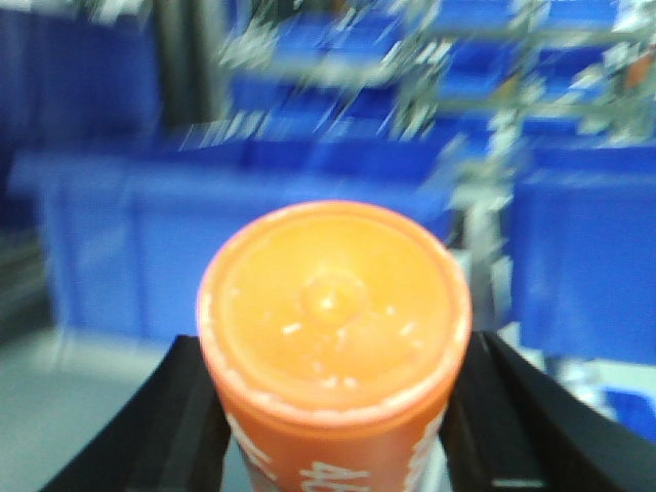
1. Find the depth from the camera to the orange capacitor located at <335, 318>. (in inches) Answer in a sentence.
In camera coordinates, the orange capacitor located at <335, 318> has a depth of 3.3 inches.
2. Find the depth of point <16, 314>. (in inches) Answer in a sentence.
In camera coordinates, point <16, 314> has a depth of 19.3 inches.
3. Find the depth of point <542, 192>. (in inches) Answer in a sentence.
In camera coordinates, point <542, 192> has a depth of 16.6 inches.
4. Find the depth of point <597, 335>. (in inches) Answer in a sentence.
In camera coordinates, point <597, 335> has a depth of 17.3 inches.
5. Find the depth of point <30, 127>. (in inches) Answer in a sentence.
In camera coordinates, point <30, 127> has a depth of 26.3 inches.
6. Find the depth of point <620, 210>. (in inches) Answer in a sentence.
In camera coordinates, point <620, 210> has a depth of 15.8 inches.
